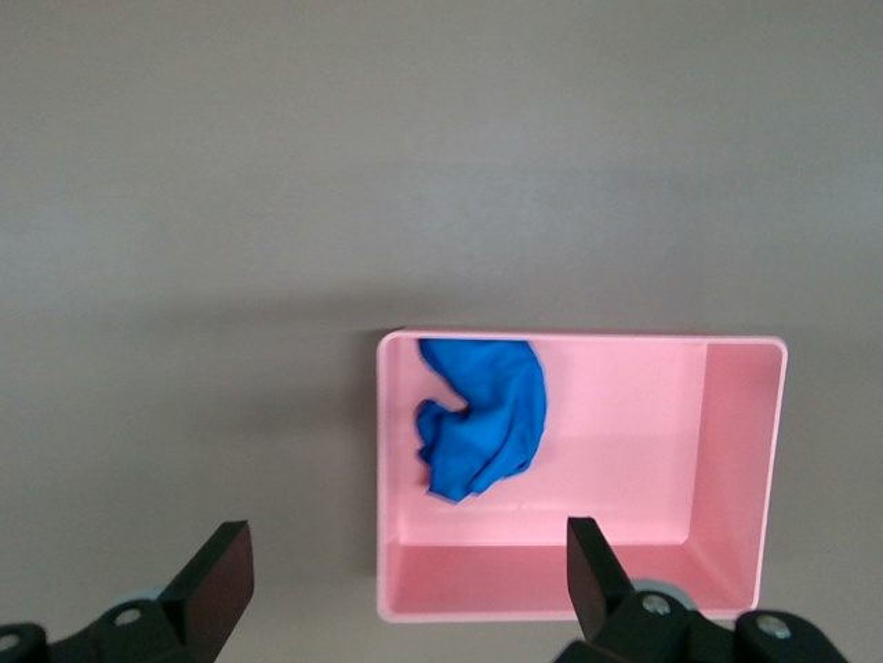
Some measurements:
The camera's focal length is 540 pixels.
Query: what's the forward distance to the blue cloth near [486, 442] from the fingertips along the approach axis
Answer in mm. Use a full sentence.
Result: The forward distance from the fingertips along the tool axis to the blue cloth near [486, 442] is 300 mm.
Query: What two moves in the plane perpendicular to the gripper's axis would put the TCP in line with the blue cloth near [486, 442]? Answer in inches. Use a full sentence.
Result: Aligning the claw with the blue cloth near [486, 442] in gripper coordinates takes 2 in right and 3 in down.
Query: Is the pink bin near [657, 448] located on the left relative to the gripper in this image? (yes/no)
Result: no
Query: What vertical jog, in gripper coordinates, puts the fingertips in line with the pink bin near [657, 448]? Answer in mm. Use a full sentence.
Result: In the gripper's frame, the vertical correction needed to align with the pink bin near [657, 448] is 95 mm down.
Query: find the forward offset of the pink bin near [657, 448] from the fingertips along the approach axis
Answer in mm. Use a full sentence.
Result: The fingertips would draw even with the pink bin near [657, 448] after a forward move of 353 mm.
